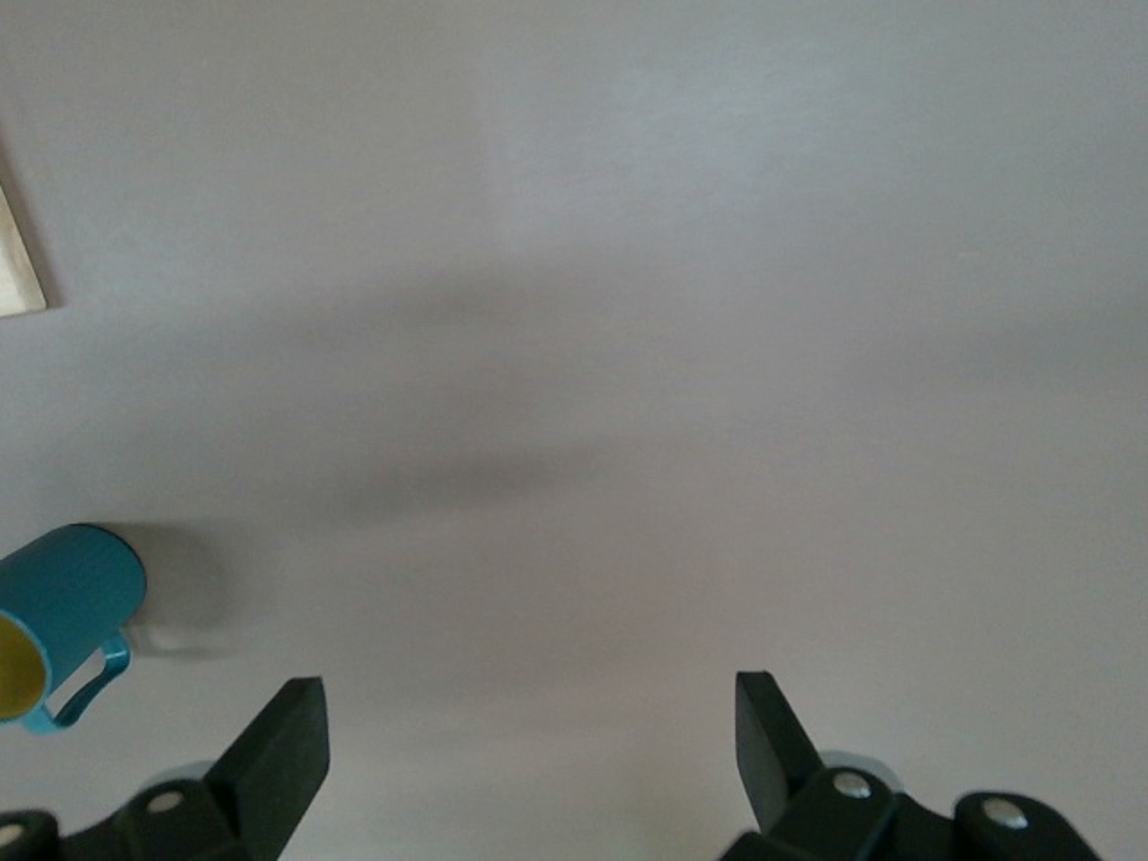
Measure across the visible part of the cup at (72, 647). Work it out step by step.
Physical size: about 12.7 cm
Edge pixels: (72, 526), (72, 723)
Size in pixels = 723 - 526 = 197 px
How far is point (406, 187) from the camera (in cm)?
38.9
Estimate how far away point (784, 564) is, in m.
0.462
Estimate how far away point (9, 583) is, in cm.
38.3
